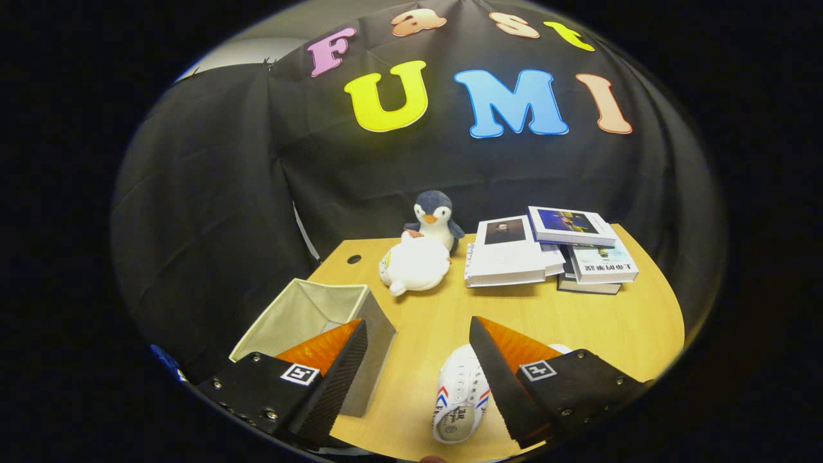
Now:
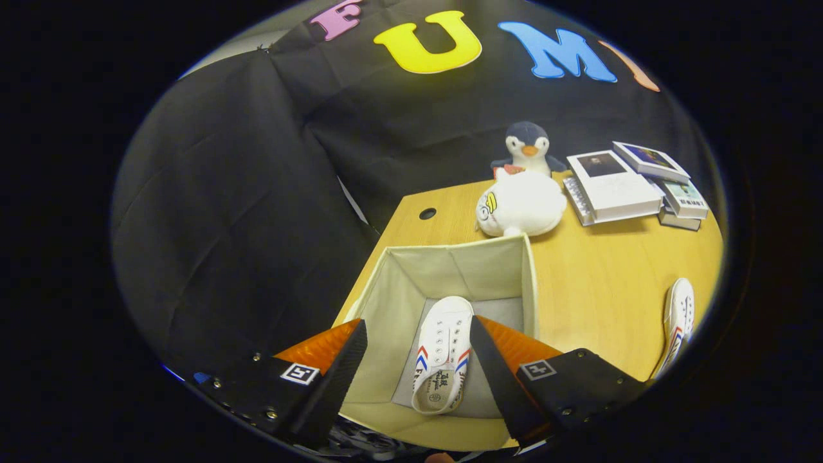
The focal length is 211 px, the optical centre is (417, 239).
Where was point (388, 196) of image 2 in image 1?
[333, 237]
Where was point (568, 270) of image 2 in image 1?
[434, 322]
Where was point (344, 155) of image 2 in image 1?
[303, 194]
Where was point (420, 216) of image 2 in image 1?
[348, 260]
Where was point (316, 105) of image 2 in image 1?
[289, 144]
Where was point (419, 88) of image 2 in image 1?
[369, 144]
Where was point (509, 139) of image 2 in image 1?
[416, 206]
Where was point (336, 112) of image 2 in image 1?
[303, 155]
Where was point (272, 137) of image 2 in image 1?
[248, 167]
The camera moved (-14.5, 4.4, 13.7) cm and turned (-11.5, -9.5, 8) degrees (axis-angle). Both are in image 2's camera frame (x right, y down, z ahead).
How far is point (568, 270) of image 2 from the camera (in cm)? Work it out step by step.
Match in image 1: (434, 322)
Lens distortion: too large to triangulate
Estimated depth ≈ 31.5 cm
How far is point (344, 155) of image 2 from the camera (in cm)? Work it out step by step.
Match in image 1: (303, 194)
Lens distortion: too large to triangulate
Estimated depth ≈ 82.6 cm
